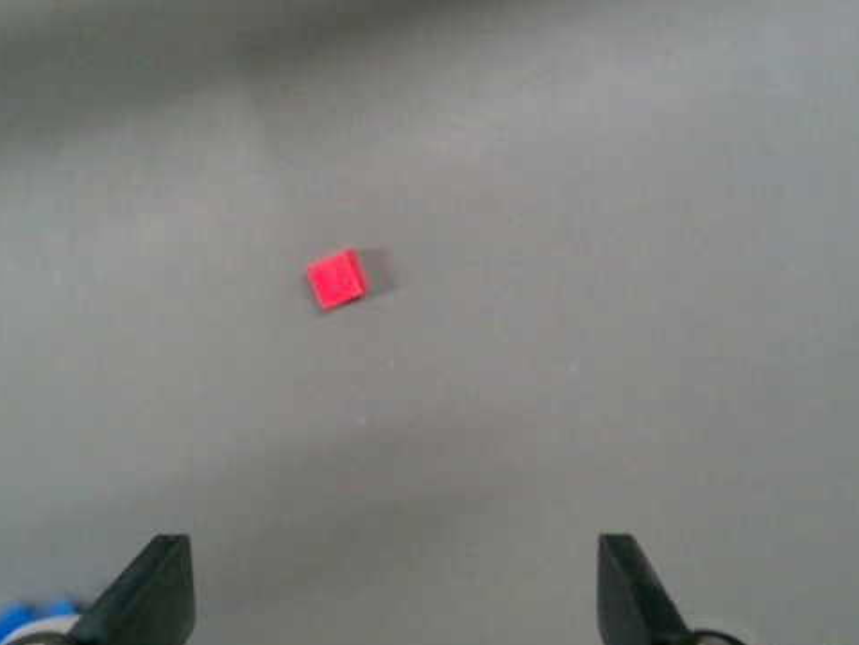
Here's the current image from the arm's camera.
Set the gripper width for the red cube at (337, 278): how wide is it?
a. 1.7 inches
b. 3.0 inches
a

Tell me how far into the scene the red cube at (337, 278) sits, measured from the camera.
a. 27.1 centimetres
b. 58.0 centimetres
b

